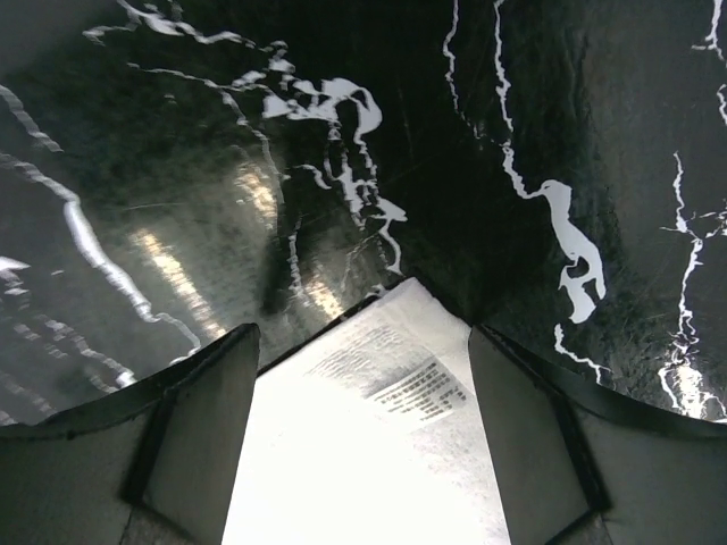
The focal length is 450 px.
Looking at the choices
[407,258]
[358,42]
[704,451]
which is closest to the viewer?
[704,451]

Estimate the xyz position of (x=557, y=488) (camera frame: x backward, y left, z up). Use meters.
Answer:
(-0.083, -0.036, -0.040)

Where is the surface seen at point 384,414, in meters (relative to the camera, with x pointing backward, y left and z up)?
(-0.173, -0.006, -0.054)

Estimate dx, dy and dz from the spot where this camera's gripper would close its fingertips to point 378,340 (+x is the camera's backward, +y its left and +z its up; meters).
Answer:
(-0.005, -0.005, -0.002)

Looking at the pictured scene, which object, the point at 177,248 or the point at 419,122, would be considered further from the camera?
the point at 177,248

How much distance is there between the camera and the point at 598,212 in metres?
0.127

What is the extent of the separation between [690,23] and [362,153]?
0.083 metres

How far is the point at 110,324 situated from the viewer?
162mm

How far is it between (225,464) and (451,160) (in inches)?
3.98

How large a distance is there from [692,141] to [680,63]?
0.068ft

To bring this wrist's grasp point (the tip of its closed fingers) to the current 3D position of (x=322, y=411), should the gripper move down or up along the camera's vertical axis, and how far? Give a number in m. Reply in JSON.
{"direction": "down", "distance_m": 0.033}

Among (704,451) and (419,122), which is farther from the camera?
(419,122)

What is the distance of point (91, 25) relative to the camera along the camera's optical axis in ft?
0.366

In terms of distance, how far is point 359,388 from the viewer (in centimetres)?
16.7

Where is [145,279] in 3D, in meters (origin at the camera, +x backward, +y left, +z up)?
(-0.150, 0.075, -0.001)

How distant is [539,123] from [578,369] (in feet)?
0.294

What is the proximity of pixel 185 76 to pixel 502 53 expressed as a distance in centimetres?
8.2

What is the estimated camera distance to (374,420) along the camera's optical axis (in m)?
0.175

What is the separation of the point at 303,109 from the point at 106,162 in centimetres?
6.2

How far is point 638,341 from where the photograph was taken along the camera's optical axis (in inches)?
5.89

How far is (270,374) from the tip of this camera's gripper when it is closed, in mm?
43

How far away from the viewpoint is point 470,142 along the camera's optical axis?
0.393ft

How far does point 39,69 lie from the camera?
118 millimetres

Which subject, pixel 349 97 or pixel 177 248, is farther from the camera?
pixel 177 248

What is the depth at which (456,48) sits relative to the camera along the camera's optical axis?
0.108 meters

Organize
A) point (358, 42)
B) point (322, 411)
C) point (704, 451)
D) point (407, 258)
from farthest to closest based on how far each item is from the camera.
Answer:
point (322, 411) → point (407, 258) → point (358, 42) → point (704, 451)

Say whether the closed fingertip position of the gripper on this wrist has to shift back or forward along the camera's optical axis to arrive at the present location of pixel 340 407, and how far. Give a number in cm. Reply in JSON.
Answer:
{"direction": "forward", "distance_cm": 2.4}
